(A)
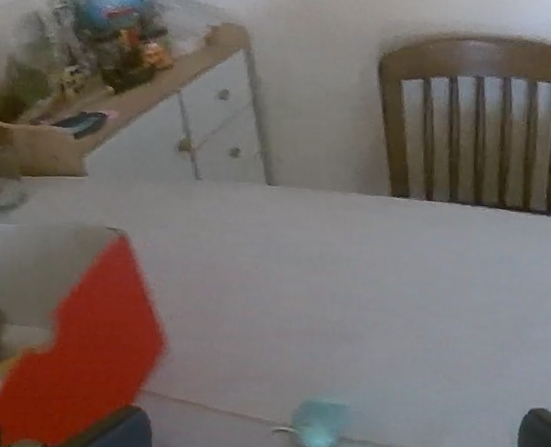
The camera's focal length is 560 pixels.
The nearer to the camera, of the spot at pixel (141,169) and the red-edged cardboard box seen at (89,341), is the red-edged cardboard box seen at (89,341).
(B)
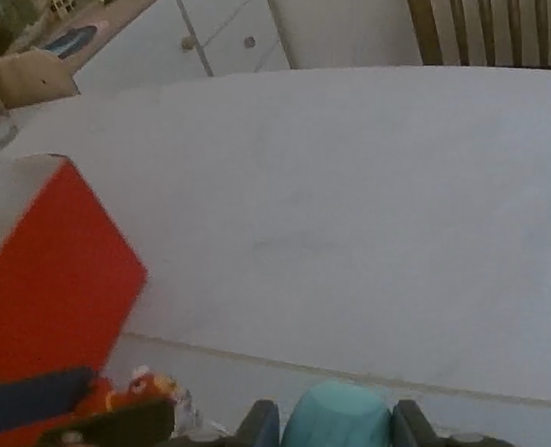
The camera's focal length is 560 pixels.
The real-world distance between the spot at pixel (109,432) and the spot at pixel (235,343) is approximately 0.153 metres.
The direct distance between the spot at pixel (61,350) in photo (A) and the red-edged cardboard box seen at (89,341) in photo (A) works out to 0.029 metres.
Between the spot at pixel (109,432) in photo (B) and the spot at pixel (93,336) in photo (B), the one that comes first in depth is the spot at pixel (109,432) in photo (B).
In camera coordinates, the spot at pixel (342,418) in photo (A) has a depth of 0.345 metres.
